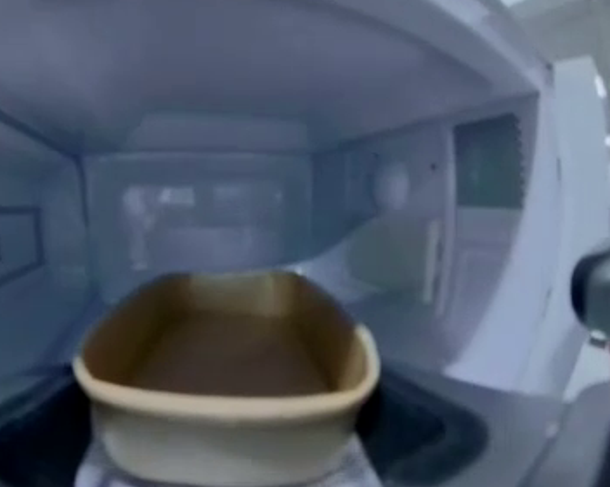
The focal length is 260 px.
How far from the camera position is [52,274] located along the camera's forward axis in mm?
162

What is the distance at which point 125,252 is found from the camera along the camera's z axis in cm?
25.9

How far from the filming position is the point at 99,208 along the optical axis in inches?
9.15

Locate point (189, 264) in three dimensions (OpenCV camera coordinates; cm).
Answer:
(-14.2, 2.7, 30.4)

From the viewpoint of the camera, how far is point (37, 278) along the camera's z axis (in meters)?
0.139

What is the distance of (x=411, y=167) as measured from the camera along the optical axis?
21.6 centimetres

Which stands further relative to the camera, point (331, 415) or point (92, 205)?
point (92, 205)

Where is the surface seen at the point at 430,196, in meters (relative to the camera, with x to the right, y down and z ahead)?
(0.097, -0.035, 0.203)

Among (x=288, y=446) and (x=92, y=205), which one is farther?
(x=92, y=205)

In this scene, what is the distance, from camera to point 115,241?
9.83 inches

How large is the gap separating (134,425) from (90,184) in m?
0.286

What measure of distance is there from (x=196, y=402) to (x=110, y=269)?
0.289 metres

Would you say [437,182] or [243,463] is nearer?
[243,463]

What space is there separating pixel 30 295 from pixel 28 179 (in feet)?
0.313

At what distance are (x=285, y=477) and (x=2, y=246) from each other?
20.6cm

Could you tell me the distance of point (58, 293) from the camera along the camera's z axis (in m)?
0.164

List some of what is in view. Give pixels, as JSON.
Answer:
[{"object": "tan food container", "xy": [224, 380]}]

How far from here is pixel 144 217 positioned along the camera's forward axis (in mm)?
265
